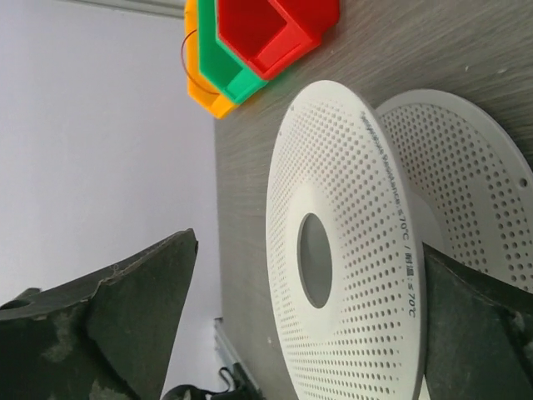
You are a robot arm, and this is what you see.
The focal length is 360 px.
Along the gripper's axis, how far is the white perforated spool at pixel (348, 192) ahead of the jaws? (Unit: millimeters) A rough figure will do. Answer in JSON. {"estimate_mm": 18}
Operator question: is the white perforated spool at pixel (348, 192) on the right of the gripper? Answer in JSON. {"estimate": true}
